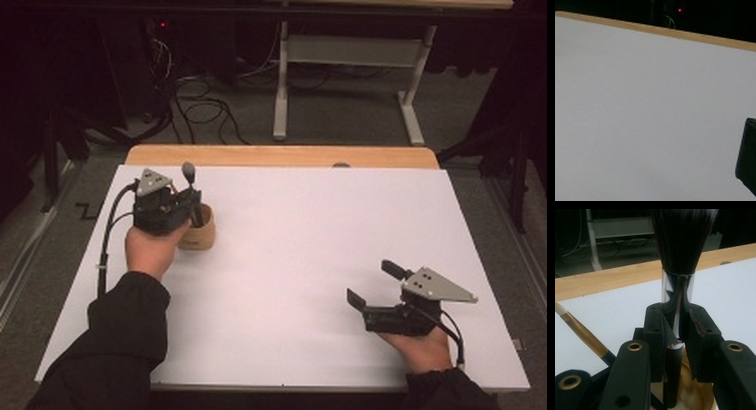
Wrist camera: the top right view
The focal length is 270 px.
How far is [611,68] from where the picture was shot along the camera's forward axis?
1.143 feet

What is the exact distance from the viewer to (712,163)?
0.213 m

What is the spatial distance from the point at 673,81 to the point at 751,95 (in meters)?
0.082

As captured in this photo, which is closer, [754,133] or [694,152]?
[754,133]

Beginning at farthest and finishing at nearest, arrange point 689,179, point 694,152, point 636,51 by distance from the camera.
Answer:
point 636,51 > point 694,152 > point 689,179

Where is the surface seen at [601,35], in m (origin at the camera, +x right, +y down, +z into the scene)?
(-0.094, -0.112, 0.460)

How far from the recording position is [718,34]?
1731 mm

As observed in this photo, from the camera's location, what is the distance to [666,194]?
18.3 cm

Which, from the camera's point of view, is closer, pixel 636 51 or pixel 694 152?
pixel 694 152

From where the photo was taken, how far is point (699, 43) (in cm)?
43.8

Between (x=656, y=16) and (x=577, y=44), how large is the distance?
1521mm

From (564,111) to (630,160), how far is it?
97 millimetres

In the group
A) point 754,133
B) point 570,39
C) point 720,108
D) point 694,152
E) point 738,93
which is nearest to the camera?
point 754,133

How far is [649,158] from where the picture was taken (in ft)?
0.693

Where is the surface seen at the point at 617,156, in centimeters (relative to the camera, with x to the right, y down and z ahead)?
(-3.0, 4.5, 21.0)

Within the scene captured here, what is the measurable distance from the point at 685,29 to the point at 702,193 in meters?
1.881

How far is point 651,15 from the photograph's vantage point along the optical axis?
170.7 cm

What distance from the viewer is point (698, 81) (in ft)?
1.085

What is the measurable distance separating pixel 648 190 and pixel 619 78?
174 millimetres

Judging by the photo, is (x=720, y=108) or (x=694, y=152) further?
(x=720, y=108)

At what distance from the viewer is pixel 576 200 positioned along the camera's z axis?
6.68 inches

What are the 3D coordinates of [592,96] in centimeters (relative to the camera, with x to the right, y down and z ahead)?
(-7.0, -0.4, 28.6)

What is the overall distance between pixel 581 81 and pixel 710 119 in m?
0.155
